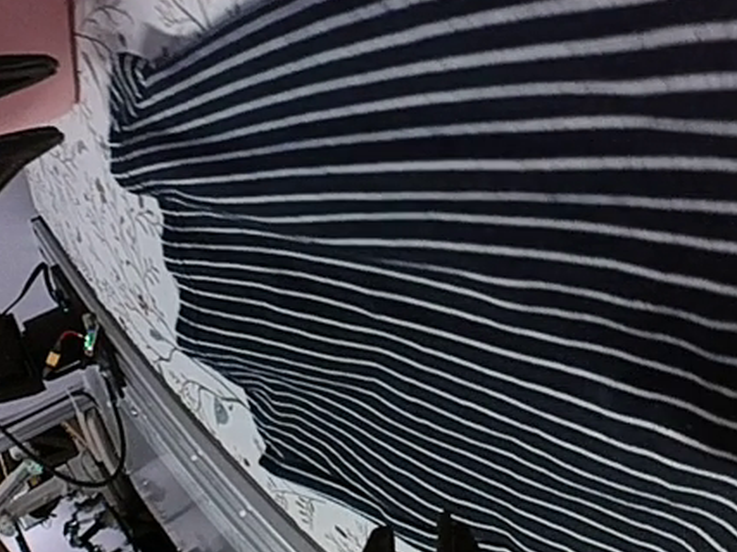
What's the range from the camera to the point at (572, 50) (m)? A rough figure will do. about 0.09 m
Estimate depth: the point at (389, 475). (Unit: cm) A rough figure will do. about 18 cm
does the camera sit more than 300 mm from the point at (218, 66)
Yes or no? no
